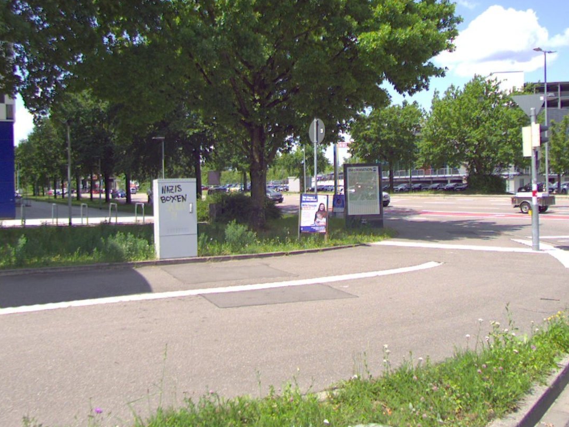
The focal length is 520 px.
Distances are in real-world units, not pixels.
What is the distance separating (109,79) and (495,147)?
5079 centimetres

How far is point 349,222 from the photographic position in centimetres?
1723

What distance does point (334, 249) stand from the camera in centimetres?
1206

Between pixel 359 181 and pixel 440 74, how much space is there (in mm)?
4641

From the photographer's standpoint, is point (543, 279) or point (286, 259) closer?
point (543, 279)

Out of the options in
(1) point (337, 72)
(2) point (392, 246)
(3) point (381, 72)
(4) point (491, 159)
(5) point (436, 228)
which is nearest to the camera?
(2) point (392, 246)

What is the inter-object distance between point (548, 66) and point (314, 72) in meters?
28.3

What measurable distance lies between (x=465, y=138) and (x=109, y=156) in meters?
37.5

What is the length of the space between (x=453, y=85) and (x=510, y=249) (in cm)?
5042

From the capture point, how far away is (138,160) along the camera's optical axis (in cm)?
4546

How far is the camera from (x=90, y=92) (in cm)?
1534

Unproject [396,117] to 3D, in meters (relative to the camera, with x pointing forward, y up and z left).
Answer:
(63.35, 11.16, -13.33)

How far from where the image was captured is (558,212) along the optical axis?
2688cm

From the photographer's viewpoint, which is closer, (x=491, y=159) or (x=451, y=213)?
(x=451, y=213)

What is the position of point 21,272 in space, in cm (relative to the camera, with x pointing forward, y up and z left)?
(821, -92, 426)

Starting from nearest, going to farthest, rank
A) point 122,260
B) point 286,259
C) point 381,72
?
point 122,260
point 286,259
point 381,72

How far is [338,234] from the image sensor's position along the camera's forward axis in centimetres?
1612

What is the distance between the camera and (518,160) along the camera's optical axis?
60629 millimetres

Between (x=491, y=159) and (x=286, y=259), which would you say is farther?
(x=491, y=159)

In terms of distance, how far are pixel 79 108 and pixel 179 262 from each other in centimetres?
4633

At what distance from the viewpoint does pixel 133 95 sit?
14.8m

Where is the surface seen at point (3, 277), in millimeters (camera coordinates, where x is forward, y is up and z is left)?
(7962, -967, 4411)

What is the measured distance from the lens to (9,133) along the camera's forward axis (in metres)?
25.1
